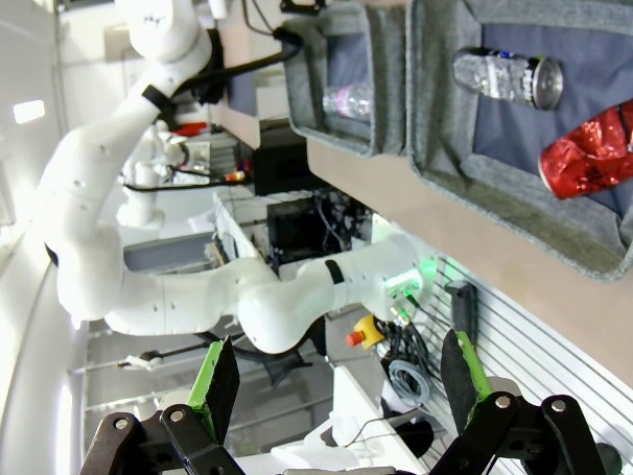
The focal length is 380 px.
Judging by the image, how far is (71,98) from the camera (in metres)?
3.817

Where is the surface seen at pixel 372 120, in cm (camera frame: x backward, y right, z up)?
(-49.5, 7.5, 15.6)

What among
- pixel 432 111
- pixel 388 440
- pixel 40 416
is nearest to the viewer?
pixel 432 111

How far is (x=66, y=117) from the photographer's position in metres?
3.895

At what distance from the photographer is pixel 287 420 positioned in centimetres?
295.5

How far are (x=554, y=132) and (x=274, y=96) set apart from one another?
159.3cm

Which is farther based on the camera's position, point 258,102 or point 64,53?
point 64,53

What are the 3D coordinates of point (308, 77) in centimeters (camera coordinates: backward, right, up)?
(-69.9, -1.4, 30.9)

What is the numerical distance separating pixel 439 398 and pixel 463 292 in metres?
0.311

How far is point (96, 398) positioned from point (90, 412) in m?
0.187

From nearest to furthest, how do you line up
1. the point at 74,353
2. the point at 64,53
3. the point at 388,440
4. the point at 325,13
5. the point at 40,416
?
the point at 325,13 < the point at 388,440 < the point at 40,416 < the point at 74,353 < the point at 64,53

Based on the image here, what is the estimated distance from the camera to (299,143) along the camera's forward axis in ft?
5.977

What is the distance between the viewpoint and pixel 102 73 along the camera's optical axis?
12.530ft

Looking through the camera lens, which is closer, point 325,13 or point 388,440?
point 325,13

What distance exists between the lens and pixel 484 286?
25.59 inches

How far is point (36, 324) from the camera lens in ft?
8.395

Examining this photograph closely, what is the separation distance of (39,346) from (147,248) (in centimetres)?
202.7

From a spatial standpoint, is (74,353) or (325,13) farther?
(74,353)

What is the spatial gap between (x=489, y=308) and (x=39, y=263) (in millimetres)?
3742

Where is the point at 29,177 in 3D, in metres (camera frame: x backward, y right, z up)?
(-3.016, -2.835, 0.606)

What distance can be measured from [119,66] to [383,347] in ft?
14.725

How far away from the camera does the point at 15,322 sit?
218.2 centimetres

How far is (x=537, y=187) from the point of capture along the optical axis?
34.8 centimetres
